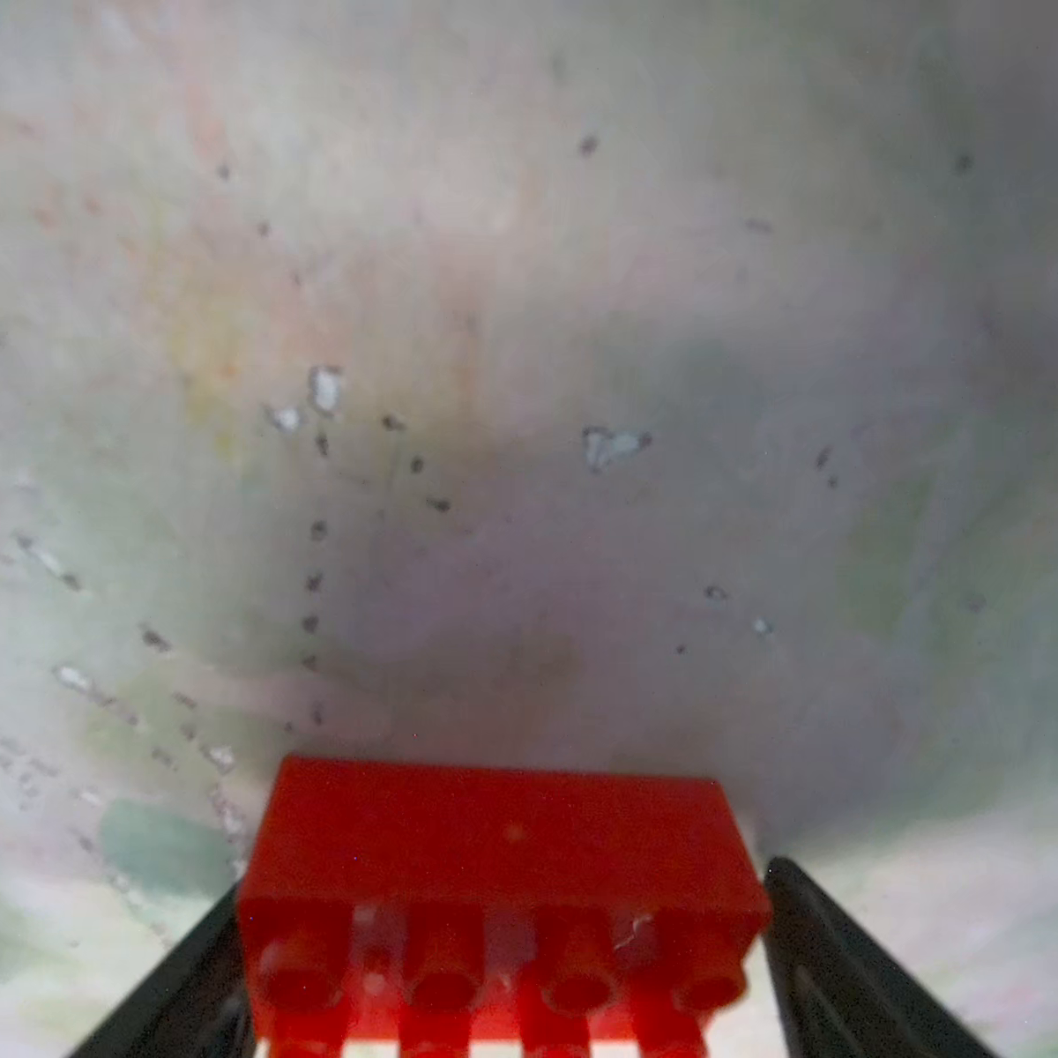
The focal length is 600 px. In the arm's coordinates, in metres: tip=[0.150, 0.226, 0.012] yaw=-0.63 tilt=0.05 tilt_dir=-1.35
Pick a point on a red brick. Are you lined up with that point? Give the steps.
Red brick: at (502, 826)
Spot straight below the gripper: (508, 888)
Offset right in the image ~ -0.001 m
Offset up in the image ~ 0.022 m
Image right, in the arm's axes = (cos(yaw), sin(yaw)) = (cos(-0.63), sin(-0.63)) = (0.808, -0.589)
Image up, in the arm's axes = (-sin(yaw), cos(yaw)) = (0.589, 0.808)
Move = offset right * image right + offset up * image up = -0.001 * (0.808, -0.589) + 0.022 * (0.589, 0.808) = (0.012, 0.018) m
Target = tip + move = (0.150, 0.226) + (0.012, 0.018) = (0.162, 0.244) m
Distance to move = sqrt(0.012**2 + 0.018**2) = 0.022 m
Lined up (within 0.02 m)? 0.022 >= 0.02, so no
